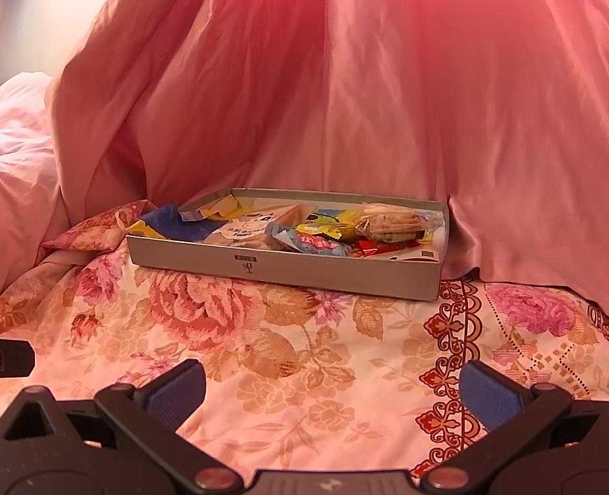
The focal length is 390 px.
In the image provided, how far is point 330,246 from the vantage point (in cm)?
38.5

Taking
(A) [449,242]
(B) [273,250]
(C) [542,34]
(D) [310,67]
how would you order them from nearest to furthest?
(B) [273,250] → (A) [449,242] → (C) [542,34] → (D) [310,67]

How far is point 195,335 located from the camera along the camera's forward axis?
1.282 feet

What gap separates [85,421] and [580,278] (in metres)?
0.512

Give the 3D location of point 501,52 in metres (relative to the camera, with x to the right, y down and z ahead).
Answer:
(0.302, -0.312, 0.511)

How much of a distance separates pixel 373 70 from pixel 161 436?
0.543 m

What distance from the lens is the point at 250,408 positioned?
0.300 metres

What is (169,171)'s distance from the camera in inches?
23.91

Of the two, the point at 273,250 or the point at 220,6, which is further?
the point at 220,6

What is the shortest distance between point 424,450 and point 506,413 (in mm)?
188

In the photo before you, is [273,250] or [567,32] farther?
[567,32]

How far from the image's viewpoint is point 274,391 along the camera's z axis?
0.320 metres

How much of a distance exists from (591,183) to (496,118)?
175 millimetres

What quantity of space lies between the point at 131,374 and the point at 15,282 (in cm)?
26.4

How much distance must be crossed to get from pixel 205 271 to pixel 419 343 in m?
0.226

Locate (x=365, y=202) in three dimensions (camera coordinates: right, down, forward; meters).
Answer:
(0.089, -0.067, 0.576)

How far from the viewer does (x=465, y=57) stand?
528 millimetres

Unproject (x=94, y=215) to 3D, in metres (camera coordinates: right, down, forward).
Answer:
(-0.315, -0.050, 0.534)

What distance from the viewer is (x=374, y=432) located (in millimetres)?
266

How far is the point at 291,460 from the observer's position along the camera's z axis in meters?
0.247

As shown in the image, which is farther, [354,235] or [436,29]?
[436,29]

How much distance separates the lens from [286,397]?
12.21 inches

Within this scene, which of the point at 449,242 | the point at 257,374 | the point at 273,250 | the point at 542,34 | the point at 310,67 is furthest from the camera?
the point at 310,67
